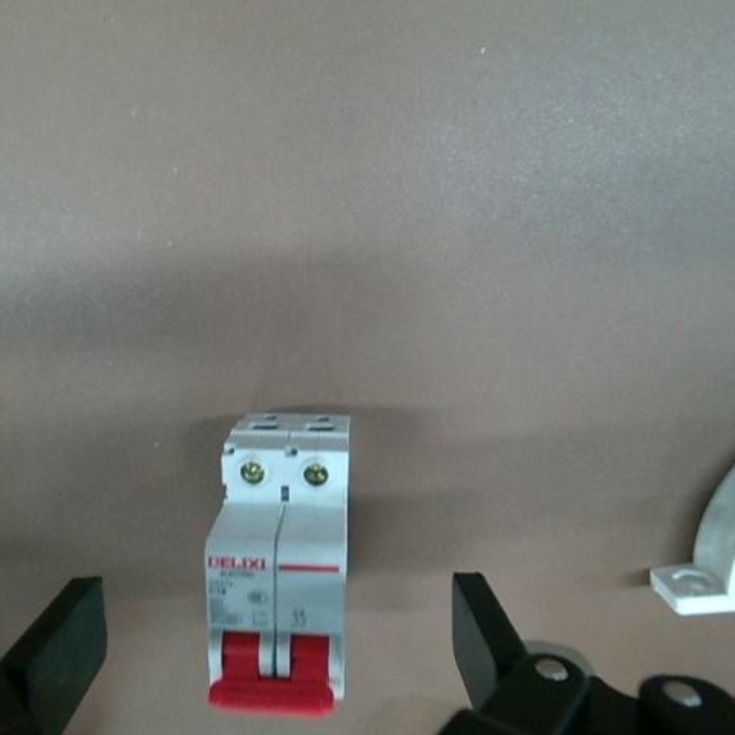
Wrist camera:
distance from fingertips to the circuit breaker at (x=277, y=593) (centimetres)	1.5
